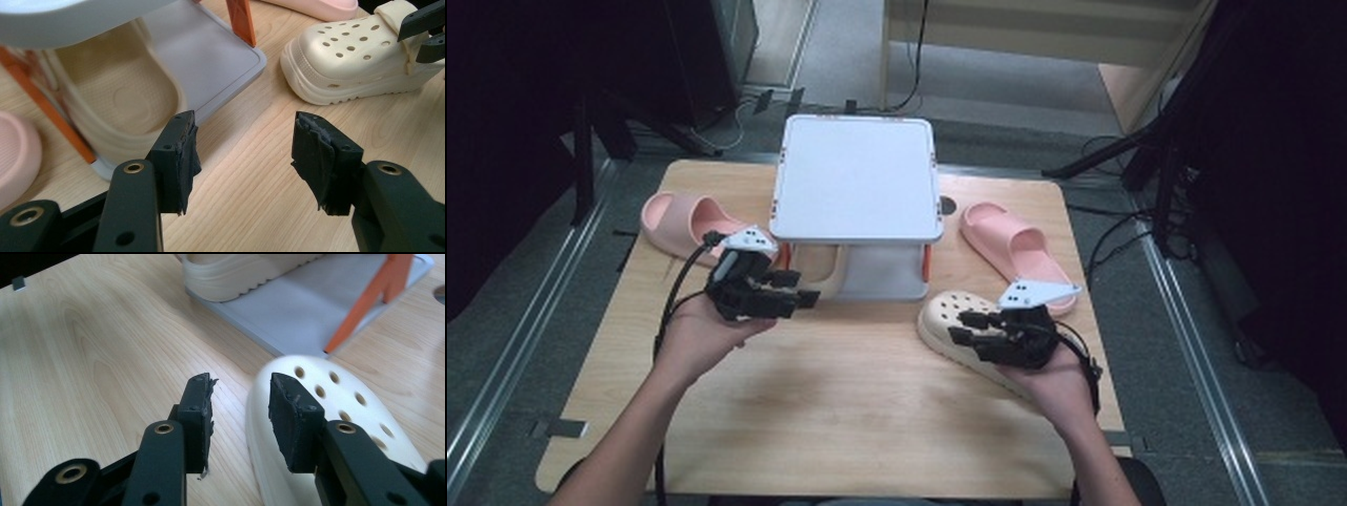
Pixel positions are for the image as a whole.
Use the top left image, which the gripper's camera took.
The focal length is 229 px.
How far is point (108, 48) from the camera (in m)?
0.22
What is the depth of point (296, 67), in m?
0.27
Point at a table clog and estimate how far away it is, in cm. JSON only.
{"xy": [357, 58], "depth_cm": 25.6}
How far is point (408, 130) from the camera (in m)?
0.31
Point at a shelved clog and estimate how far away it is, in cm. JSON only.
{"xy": [120, 99], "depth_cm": 19.8}
